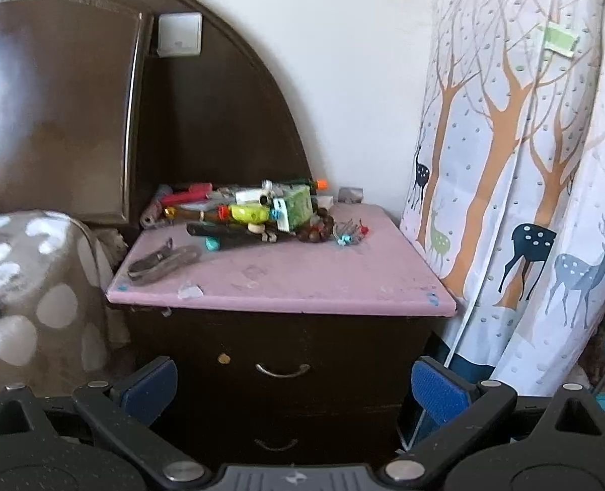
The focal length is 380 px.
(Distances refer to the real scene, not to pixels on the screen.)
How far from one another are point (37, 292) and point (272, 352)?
32.6cm

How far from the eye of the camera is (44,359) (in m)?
0.345

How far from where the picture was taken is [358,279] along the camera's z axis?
53.4cm

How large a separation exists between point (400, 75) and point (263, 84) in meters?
0.287

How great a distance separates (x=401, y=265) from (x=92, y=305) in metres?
0.476

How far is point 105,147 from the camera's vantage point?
21.75 inches

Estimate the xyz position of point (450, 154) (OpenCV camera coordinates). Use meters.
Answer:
(0.222, -0.139, 0.526)

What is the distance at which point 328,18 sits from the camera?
25.92 inches

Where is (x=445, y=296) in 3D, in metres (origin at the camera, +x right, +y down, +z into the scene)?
(0.205, 0.071, 0.513)

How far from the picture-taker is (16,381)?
29.1 cm

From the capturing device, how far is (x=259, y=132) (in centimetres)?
73.1

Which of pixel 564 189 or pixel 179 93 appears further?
pixel 179 93

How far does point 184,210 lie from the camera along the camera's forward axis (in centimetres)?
57.0

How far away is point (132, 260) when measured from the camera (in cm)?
51.1

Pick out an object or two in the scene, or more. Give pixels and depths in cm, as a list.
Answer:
- top drawer handle [283,375]: 52.5 cm
- deer-print fabric cover [530,186]: 42.0 cm
- dark nightstand [277,337]: 49.1 cm
- spotted blanket [12,288]: 37.0 cm
- dark headboard [20,95]: 51.2 cm

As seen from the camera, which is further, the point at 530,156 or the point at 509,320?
the point at 509,320

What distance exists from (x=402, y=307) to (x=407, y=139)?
0.452 meters

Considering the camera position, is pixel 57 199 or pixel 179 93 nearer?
pixel 57 199
